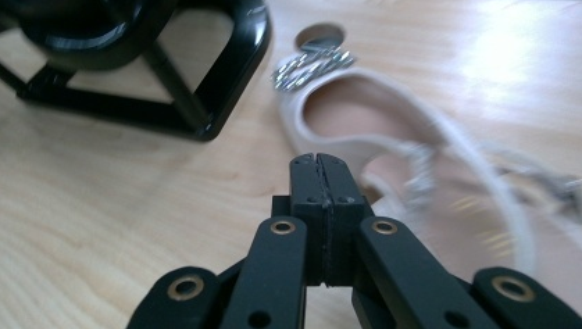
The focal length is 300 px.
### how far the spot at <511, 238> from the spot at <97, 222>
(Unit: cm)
27.1 centimetres

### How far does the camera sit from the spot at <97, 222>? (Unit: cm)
23.2 centimetres

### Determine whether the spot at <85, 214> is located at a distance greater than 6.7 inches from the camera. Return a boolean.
true

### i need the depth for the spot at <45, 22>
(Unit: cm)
17.2 centimetres

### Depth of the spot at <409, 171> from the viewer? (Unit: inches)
6.4 inches

